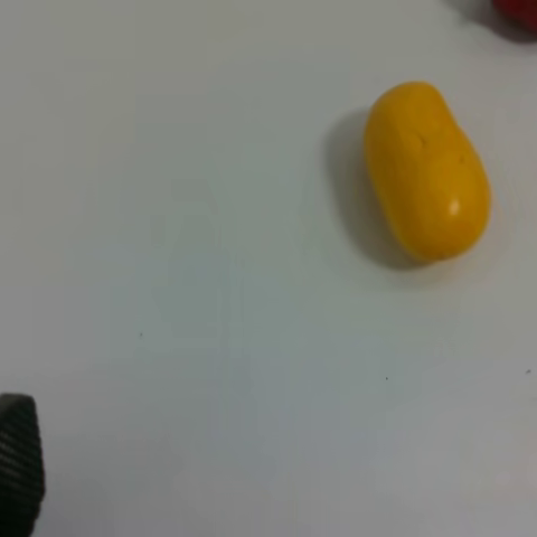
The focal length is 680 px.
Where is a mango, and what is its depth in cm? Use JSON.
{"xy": [431, 185], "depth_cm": 35.7}
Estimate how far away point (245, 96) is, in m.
0.453
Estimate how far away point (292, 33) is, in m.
0.483
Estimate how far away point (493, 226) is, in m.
0.412
